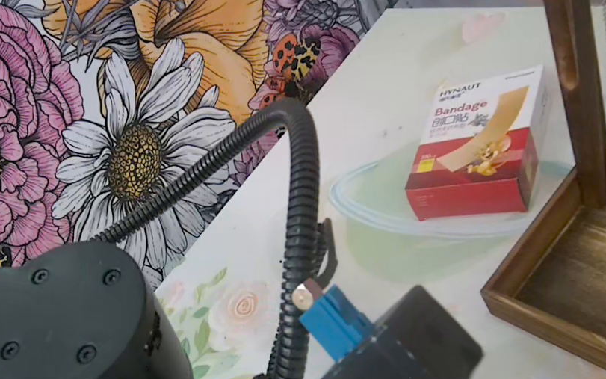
Input: Which object has the greater depth, the wooden stand at (579,59) or pixel (220,81)? Tell me briefly.
Output: Farther: pixel (220,81)
Input: In this photo, does pixel (588,374) lie less than 29 inches from the point the shot was taken from? Write 1 for yes and 0 for no.
Output: 1
Input: What is the distance between the camera and pixel (307,84)? (in inches) Tell me briefly.
Output: Estimated at 34.7 inches.
Input: Next, the distance between pixel (220,81) and the wooden stand at (579,59). (in inches) Tell me briefly.
Output: Approximately 20.2 inches.
Input: Distance to pixel (350,129) exceeds distance to pixel (423,309) by how much? (in inches) Tell me briefly.
Output: Around 22.9 inches deeper.
Input: Less than 18 inches from the camera: is that where pixel (394,158) is? Write 1 for yes and 0 for no.
Output: 0
Input: Estimate, in the real 3D scene, the distance from pixel (394,158) to pixel (307,84). (in inches) Answer in a sentence.
Output: My estimate is 11.5 inches.
Input: Distance between pixel (423,309) and pixel (350,129) please
(in inches) Tell me briefly.
Output: Just about 23.2 inches.
